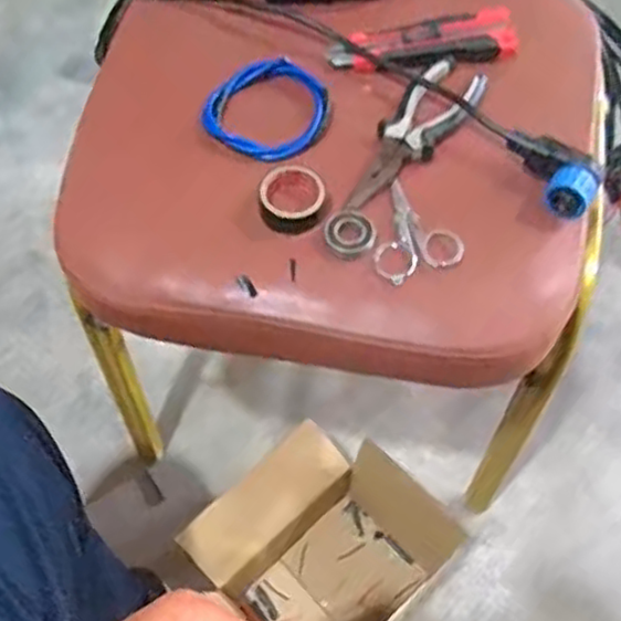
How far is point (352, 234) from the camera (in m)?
0.51
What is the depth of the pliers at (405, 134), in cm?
54.8
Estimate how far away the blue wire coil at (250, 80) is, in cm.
56.5
